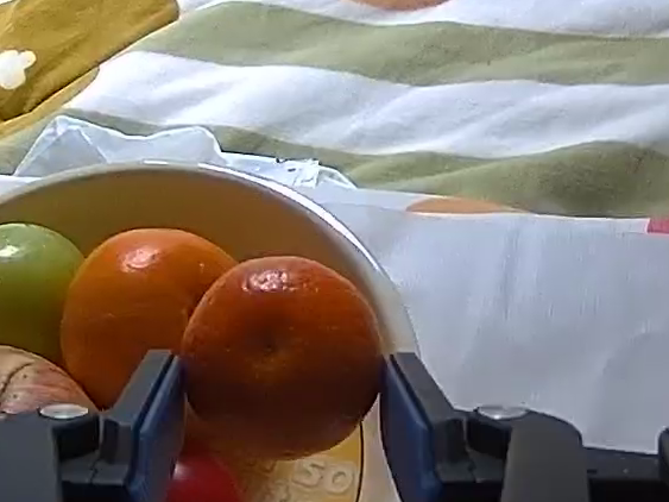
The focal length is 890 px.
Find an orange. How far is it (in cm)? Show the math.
Position in the image: (279, 352)
Opposite edges: (185, 371), (380, 343)
Size in pixels = √((380 - 185)² + (371 - 343)²) = 197 px
Actual size ≈ 3.1 cm
Depth = focal length × actual size / size in pixels = 890 × 3.1 / 197 = 14.0 cm
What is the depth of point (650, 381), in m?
0.235
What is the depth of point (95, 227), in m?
0.304
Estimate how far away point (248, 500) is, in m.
0.233
